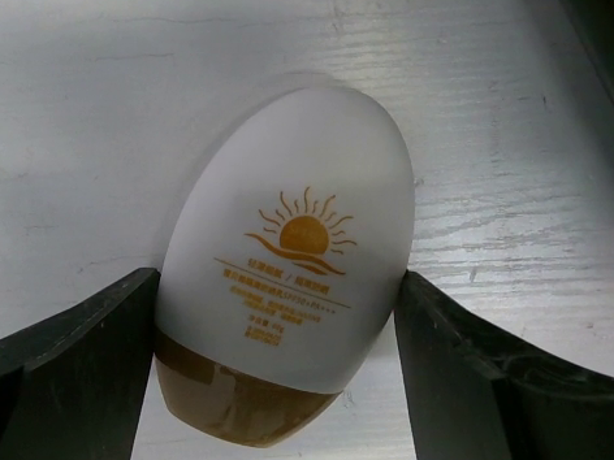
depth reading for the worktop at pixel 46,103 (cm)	13.5
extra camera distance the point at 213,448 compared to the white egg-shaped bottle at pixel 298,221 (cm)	4.1
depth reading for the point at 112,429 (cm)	11.0
